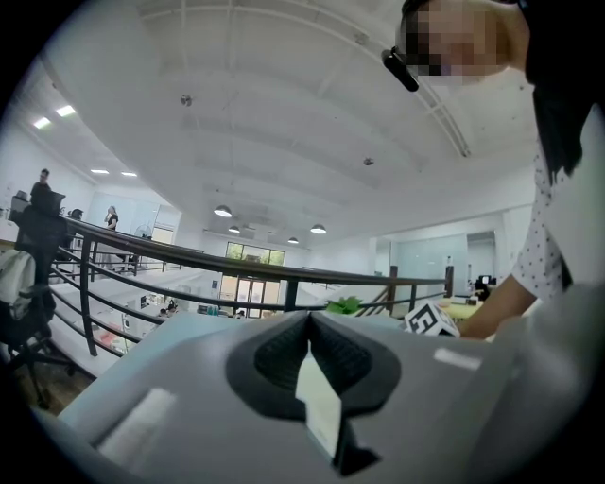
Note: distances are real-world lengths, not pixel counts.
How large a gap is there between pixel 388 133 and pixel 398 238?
3792 millimetres

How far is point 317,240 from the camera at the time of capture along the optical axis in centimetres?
753.5

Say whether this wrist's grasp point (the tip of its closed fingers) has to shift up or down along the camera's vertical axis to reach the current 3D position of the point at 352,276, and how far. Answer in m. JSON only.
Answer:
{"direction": "down", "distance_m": 0.181}

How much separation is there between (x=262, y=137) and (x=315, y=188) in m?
2.429

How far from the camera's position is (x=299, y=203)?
5.805 m

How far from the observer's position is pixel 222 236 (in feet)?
20.778

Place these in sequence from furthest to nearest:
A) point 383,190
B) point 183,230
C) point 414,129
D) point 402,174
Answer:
point 183,230 > point 383,190 > point 402,174 > point 414,129

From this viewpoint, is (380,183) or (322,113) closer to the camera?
(322,113)

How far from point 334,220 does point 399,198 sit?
124.96 inches

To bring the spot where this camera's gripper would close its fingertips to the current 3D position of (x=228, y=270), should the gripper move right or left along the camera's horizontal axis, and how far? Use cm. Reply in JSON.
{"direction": "left", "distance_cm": 40.1}

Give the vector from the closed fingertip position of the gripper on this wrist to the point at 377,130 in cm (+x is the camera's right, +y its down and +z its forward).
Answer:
(141.0, -224.2, 212.3)

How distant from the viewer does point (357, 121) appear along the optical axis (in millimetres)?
2140

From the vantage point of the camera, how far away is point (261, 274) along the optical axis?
726 mm

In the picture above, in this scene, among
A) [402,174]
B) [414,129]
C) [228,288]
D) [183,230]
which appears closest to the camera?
[414,129]

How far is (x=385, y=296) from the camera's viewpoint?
128.82 inches

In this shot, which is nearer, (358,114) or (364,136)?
(358,114)

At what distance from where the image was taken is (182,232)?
445.9cm

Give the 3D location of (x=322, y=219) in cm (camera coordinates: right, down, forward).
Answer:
(82.0, -104.3, 687.2)

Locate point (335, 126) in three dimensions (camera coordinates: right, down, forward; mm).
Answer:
(586, -2324, 2391)

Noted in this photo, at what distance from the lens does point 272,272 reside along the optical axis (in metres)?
0.739

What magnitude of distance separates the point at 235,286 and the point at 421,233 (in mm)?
8918

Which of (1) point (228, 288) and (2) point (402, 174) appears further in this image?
(1) point (228, 288)

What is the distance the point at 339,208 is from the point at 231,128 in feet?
15.347

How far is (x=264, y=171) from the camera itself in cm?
414.3

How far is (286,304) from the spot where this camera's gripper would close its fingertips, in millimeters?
758

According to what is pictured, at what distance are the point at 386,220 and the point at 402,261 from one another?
225.0 cm

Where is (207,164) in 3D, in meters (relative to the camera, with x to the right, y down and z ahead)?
(-3.198, -2.478, 3.764)
